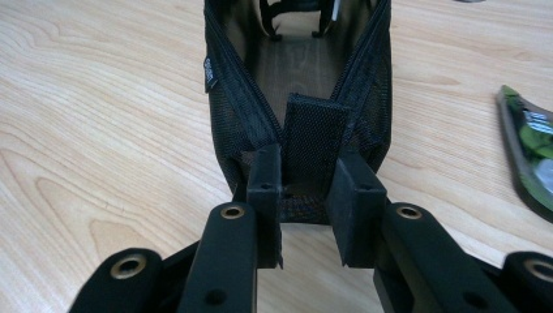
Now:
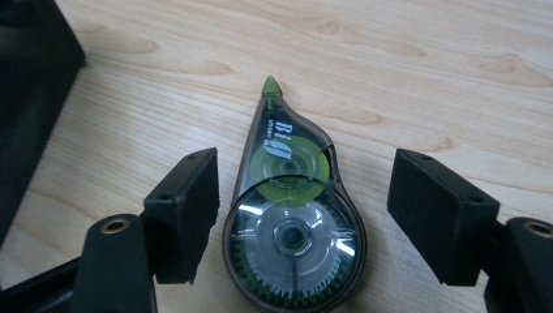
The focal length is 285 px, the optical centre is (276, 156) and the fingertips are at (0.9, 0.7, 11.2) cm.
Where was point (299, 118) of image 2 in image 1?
[544, 111]
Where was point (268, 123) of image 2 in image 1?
[522, 113]
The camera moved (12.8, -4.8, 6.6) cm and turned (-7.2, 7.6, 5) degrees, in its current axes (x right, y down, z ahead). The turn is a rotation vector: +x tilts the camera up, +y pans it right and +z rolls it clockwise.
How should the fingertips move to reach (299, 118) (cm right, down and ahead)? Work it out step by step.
Same point in image 1: (544, 111)
Lens distortion: small
With the camera's turn undone = (544, 111) rotated by (7.2, -7.6, -5) degrees = (481, 60)
Shift in x = 481 − 299 = 182 px
Pixels from centre = 481 − 276 = 205 px
Depth = (focal length × move right − pixels from centre × move ahead) / shift = (285 × 12.8 − 205 × 6.6) / 182 = (3648 − 1353) / 182 = 2295 / 182 = 12.6 cm
Right of the camera = (x − centre x) × depth / focal length = (299 − 276) × 12.6 / 285 = 1.0 cm
Down from the camera = (y − centre y) × depth / focal length = (118 − 156) × 12.6 / 285 = -1.7 cm
From the fingertips = (right, down, depth) − fingertips = (1.0, -1.7, 12.6) − (0.9, 0.7, 11.2) = (0.1, -2.4, 1.4) cm
Between the fingers? no
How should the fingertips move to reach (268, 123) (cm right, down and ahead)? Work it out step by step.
Same point in image 1: (522, 113)
Lens distortion: small
With the camera's turn undone = (522, 113) rotated by (7.2, -7.6, -5) degrees = (463, 63)
Shift in x = 463 − 268 = 195 px
Pixels from centre = 463 − 276 = 187 px
Depth = (focal length × move right − pixels from centre × move ahead) / shift = (285 × 12.8 − 187 × 6.6) / 195 = (3648 − 1234.2) / 195 = 2413.8 / 195 = 12.4 cm
Right of the camera = (x − centre x) × depth / focal length = (268 − 276) × 12.4 / 285 = -0.3 cm
Down from the camera = (y − centre y) × depth / focal length = (123 − 156) × 12.4 / 285 = -1.4 cm
From the fingertips = (right, down, depth) − fingertips = (-0.3, -1.4, 12.4) − (0.9, 0.7, 11.2) = (-1.2, -2.1, 1.2) cm
Between the fingers? no
